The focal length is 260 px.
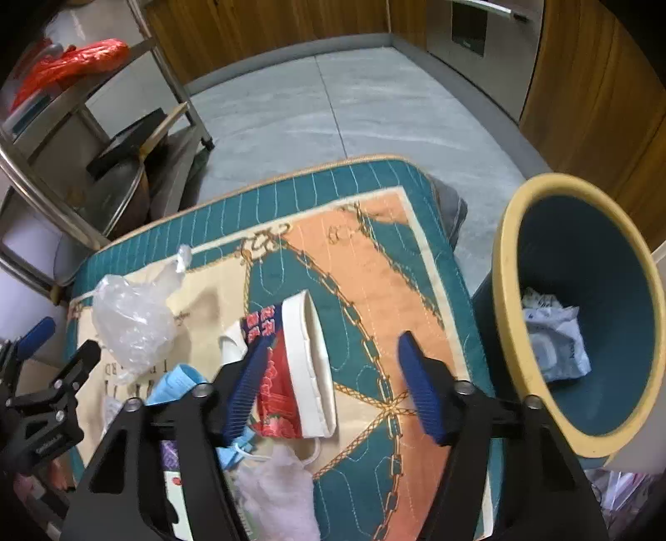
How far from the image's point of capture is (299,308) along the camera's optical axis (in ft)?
0.52

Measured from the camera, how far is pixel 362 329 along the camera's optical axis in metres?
0.17

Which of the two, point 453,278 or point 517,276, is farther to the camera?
point 453,278

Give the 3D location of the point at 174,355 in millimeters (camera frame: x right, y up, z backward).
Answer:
(-139, -70, -185)

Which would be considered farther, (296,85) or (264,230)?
(296,85)

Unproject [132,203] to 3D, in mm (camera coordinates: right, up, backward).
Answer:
(-360, 129, -342)

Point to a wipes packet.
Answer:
(558, 346)

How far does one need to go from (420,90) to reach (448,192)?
0.72 m

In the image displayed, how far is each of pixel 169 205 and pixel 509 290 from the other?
1.963 ft

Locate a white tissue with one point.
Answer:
(283,491)

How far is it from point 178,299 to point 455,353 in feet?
0.76

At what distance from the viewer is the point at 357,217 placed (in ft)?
0.67

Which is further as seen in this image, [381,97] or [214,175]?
[381,97]

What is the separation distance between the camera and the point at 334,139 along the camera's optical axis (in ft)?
2.03

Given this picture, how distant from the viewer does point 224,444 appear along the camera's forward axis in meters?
0.06

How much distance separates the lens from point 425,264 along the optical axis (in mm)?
177

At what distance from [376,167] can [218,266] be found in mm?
173

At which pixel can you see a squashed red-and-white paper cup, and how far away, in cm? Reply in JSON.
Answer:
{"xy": [300, 366], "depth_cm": 13.8}

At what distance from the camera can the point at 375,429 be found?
141 mm

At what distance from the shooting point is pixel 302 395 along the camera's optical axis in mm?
132
